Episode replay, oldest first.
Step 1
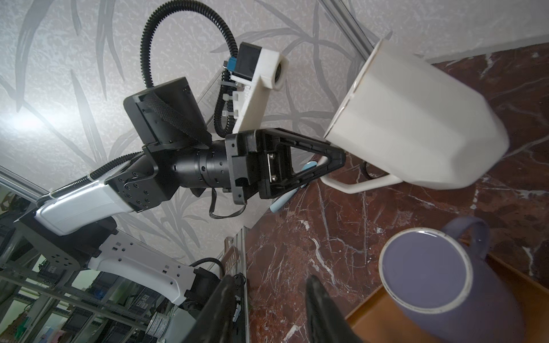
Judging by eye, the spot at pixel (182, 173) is 9.5 inches from the camera.
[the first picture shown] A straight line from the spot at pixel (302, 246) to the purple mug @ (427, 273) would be 11.7 inches long.
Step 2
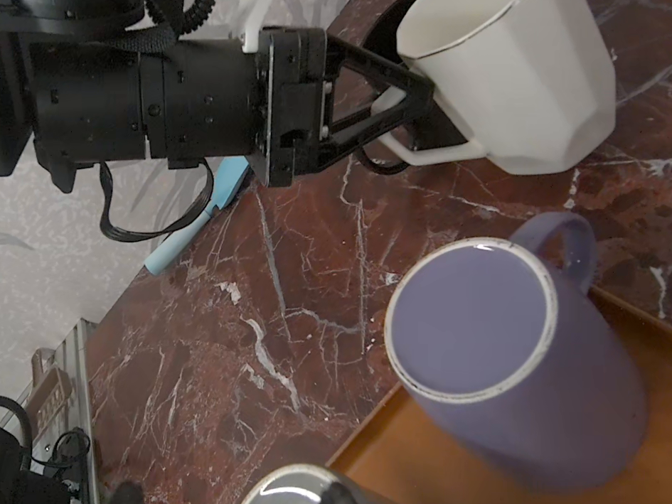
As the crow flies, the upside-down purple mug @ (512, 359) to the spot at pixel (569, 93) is 5.7 inches.
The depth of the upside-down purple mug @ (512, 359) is 8.1 inches.
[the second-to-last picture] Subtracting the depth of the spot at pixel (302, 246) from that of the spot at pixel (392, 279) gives -10.3 inches.
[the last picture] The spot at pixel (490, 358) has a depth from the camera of 8.4 inches.
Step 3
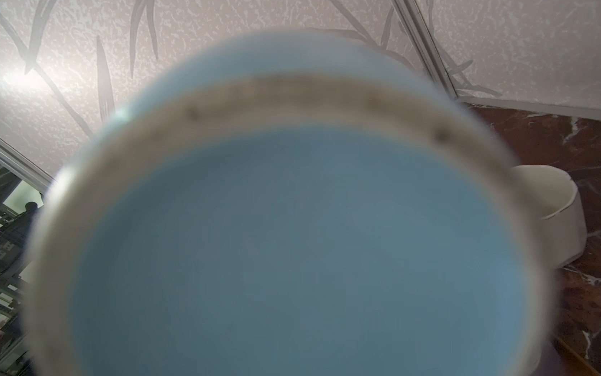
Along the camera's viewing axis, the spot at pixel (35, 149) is 23.3 inches out.
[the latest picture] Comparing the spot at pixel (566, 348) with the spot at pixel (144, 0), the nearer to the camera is the spot at pixel (566, 348).
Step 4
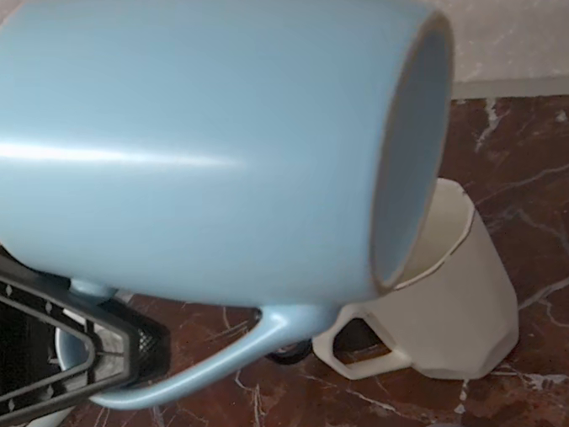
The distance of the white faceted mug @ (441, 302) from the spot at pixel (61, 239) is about 10.9 inches.
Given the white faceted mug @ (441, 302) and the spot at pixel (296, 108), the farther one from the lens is the white faceted mug @ (441, 302).
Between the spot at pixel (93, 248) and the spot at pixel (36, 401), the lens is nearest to the spot at pixel (93, 248).
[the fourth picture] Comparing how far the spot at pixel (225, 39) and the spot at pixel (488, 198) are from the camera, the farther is the spot at pixel (488, 198).
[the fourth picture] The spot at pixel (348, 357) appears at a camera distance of 19.5 inches.
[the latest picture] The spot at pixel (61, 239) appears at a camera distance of 5.6 inches.
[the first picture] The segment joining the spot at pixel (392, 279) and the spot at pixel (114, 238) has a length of 18.6 inches.
